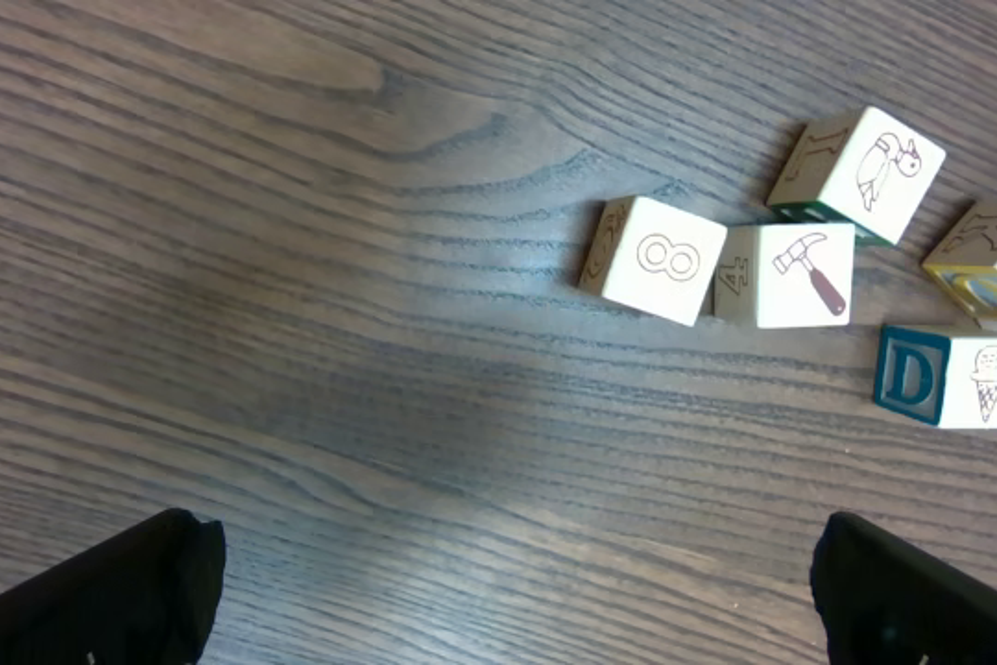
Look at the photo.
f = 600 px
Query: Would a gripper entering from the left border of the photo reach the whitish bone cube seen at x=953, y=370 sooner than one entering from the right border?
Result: no
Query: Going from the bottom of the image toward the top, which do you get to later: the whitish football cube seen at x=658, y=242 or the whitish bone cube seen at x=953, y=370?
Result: the whitish football cube
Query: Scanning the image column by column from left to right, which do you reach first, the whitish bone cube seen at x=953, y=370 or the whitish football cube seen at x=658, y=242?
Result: the whitish football cube
